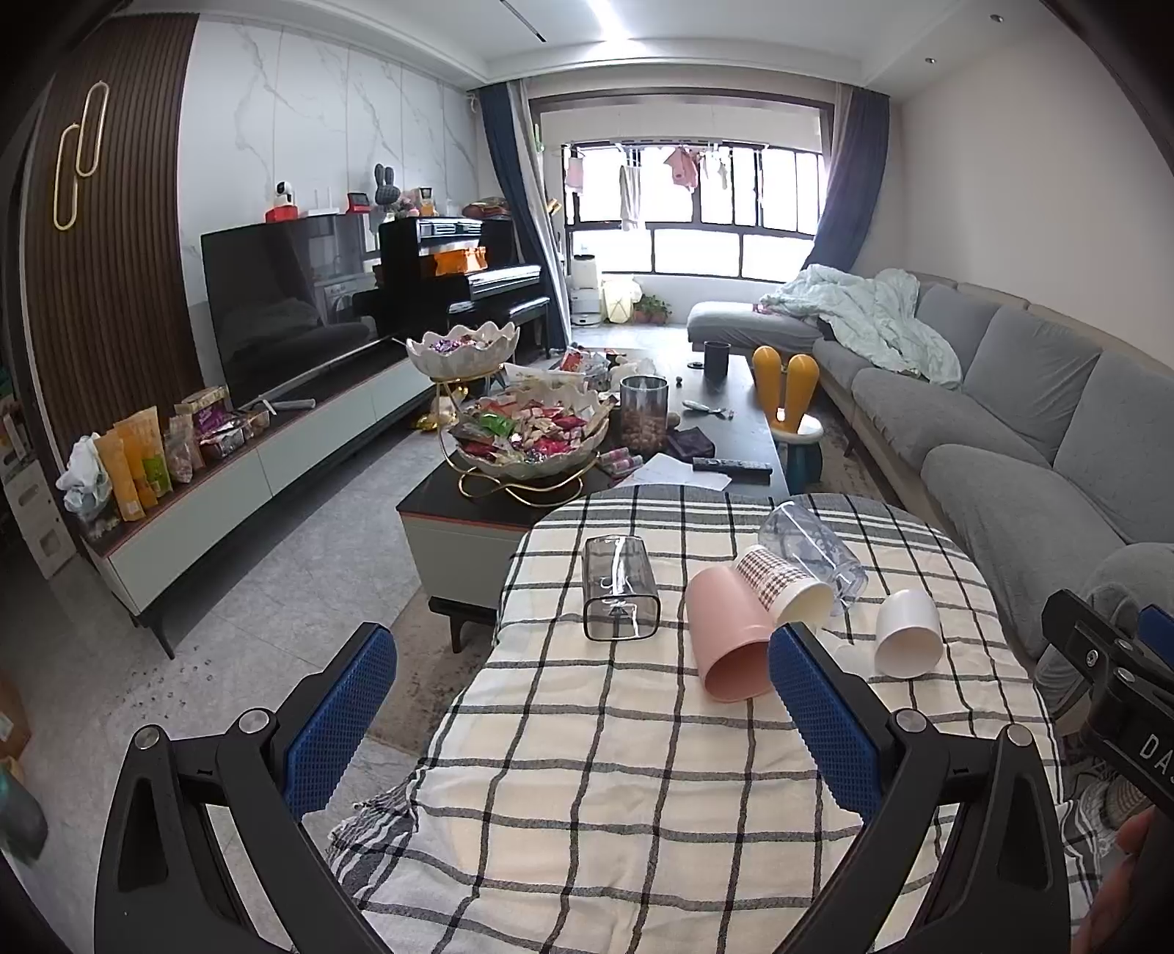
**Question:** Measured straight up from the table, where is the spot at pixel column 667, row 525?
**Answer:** 0 inches

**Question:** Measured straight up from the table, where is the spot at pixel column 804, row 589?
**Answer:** 3 inches

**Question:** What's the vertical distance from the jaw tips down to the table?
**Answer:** 9 inches

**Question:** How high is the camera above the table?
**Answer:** 13 inches

